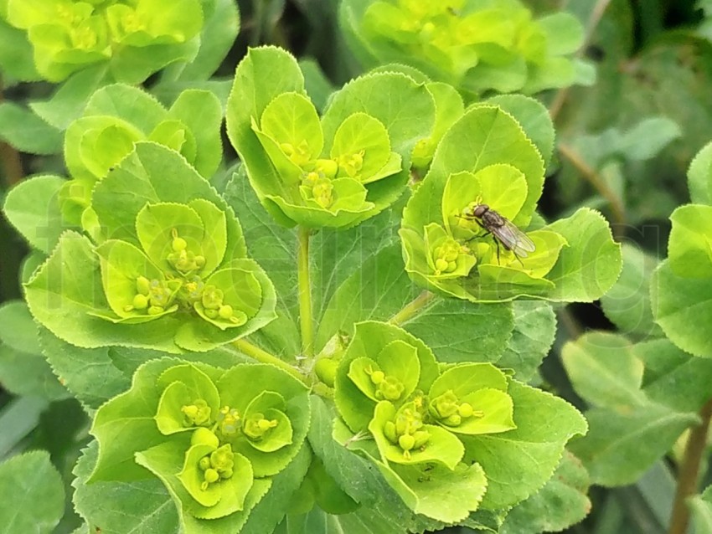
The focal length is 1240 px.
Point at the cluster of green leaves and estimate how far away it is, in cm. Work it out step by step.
Pixel: (152, 264)
Edges: (33, 274), (250, 259)
Apparent span = √((250 − 33)² + (274 − 259)²) = 218 px
Real span ≈ 2.0 cm
Distance = focal length × real span ÷ apparent span = 1240 × 2.0 ÷ 218 = 11.4 cm
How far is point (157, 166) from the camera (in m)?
0.112
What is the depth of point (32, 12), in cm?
14.6
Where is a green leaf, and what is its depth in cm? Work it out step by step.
Pixel: (275, 265)
Edges: (243, 166), (291, 359)
Apparent span = √((291 − 243)² + (359 − 166)²) = 199 px
Real span ≈ 2.0 cm
Distance = focal length × real span ÷ apparent span = 1240 × 2.0 ÷ 199 = 12.5 cm
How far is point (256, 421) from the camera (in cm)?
11.1
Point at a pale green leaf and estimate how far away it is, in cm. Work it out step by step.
Pixel: (629, 440)
Edges: (582, 460), (694, 413)
Apparent span = √((694 − 582)² + (460 − 413)²) = 121 px
Real span ≈ 1.6 cm
Distance = focal length × real span ÷ apparent span = 1240 × 1.6 ÷ 121 = 16.4 cm
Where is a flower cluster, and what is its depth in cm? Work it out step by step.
Pixel: (211, 431)
Edges: (94, 429), (305, 431)
Apparent span = √((305 − 94)² + (431 − 429)²) = 211 px
Real span ≈ 1.9 cm
Distance = focal length × real span ÷ apparent span = 1240 × 1.9 ÷ 211 = 11.2 cm
